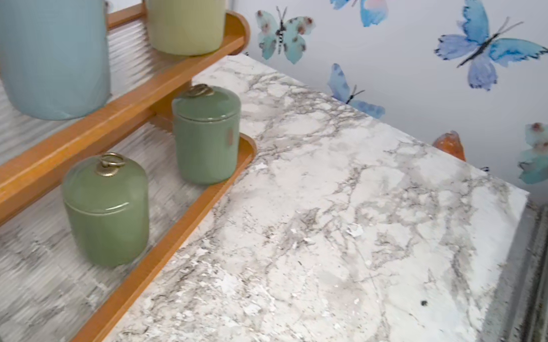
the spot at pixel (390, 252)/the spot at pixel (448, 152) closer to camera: the spot at pixel (390, 252)
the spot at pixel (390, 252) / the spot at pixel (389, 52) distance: 42.7 cm
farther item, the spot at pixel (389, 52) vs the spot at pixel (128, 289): the spot at pixel (389, 52)
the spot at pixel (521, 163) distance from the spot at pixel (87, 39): 70.5 cm
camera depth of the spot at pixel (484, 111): 68.2 cm
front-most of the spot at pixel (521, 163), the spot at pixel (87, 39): the spot at pixel (87, 39)
